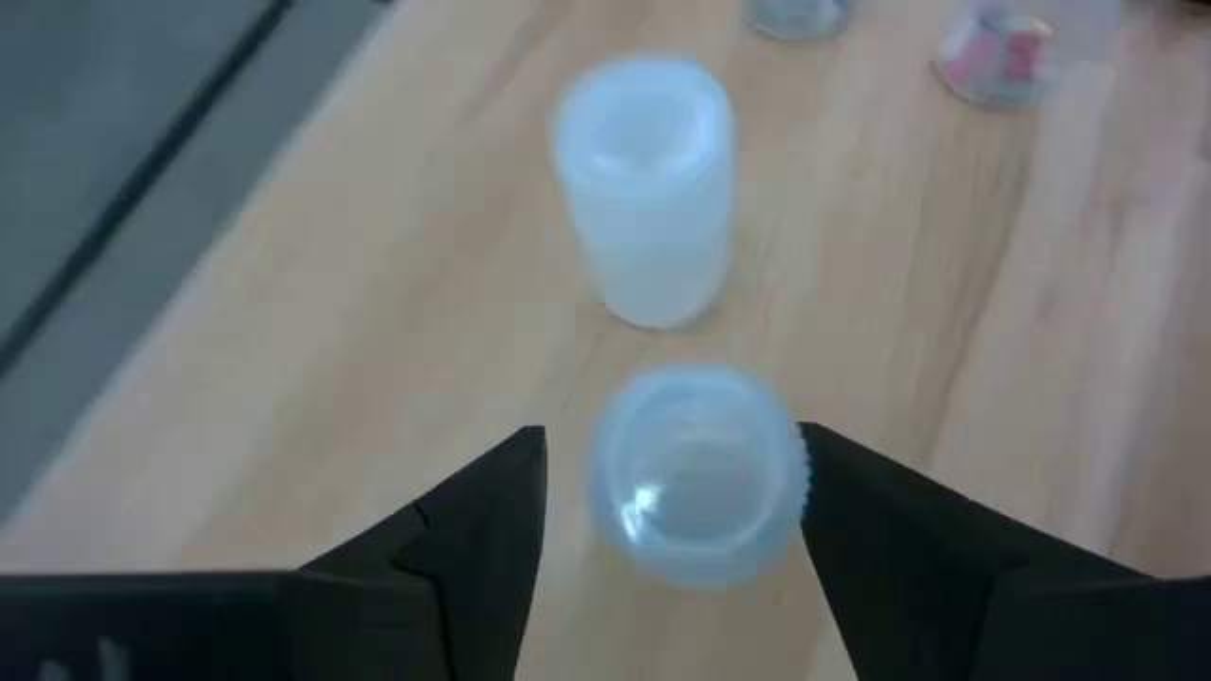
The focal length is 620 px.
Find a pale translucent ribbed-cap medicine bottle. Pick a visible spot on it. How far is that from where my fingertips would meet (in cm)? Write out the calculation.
Where the fingertips would meet: pixel (668, 454), depth ≈ 11.0 cm
Pale translucent ribbed-cap medicine bottle: pixel (646, 129), depth ≈ 10.5 cm
Ahead = object depth − fingertip depth = 10.5 − 11.0 = -0.5 cm
Right of the fingertips ≈ -0.4 cm
Down from the fingertips ≈ -5.6 cm
Total distance = √(ahead² + right² + down²) = √((-0.5)² + (-0.4)² + (-5.6)²) = 5.6 cm
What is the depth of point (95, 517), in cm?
15.1
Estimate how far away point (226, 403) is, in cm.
15.6
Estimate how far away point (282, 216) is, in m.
0.172
